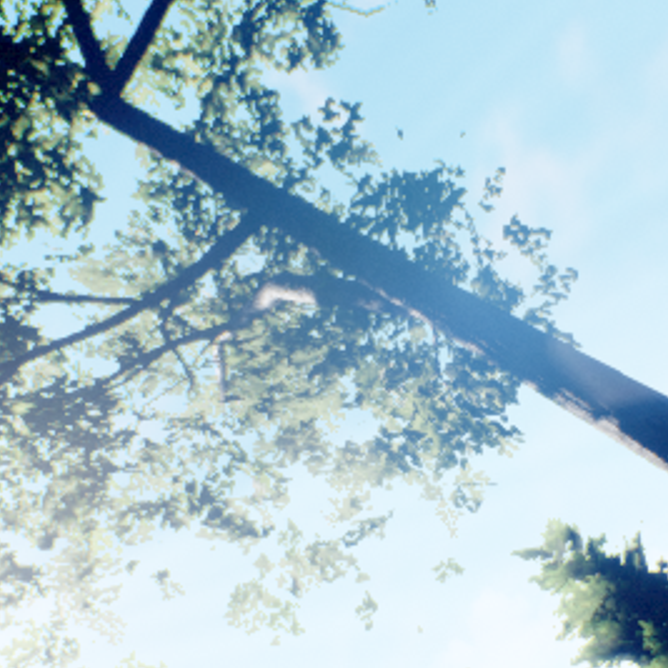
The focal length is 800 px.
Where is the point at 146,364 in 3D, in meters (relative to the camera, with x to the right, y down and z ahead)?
(-3.12, 0.62, 14.60)

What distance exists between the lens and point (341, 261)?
8841mm

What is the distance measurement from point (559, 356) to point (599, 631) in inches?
517

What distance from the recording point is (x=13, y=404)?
1446 cm

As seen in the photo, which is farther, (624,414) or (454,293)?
(454,293)

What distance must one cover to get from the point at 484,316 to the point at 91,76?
5527mm

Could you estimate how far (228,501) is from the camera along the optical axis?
38.1 ft

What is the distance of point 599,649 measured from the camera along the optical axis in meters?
17.4

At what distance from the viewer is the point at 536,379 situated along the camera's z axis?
7242 mm

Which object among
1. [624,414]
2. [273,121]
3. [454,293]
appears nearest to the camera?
[624,414]

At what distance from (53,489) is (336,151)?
830cm

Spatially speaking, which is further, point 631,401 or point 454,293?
point 454,293

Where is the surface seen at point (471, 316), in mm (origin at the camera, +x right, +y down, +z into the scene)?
(1415, -141, 7900)

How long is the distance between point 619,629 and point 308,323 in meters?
11.4

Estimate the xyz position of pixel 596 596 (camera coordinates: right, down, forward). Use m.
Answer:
(6.24, 6.24, 17.65)

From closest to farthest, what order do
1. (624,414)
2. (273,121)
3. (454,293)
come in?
1. (624,414)
2. (454,293)
3. (273,121)

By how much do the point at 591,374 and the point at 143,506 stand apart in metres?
7.52

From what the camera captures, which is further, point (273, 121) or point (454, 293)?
point (273, 121)

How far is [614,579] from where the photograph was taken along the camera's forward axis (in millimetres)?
17627

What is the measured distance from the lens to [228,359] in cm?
1509

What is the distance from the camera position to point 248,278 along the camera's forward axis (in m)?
13.3

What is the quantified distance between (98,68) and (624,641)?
1491 cm

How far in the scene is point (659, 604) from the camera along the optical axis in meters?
16.7
